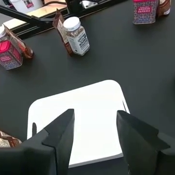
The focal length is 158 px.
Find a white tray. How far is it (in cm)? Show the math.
Location: (81, 116)
Edge pixels: (68, 91), (89, 163)
Apparent span = √((89 − 68)² + (163 − 91)²) = 75 px
Physical span ≈ 14.1 cm
Distance = focal length × physical span ÷ apparent span = 158 × 14.1 ÷ 75 = 29.7 cm
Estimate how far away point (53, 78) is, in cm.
47.2
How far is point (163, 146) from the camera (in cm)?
6.0
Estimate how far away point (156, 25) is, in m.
0.472
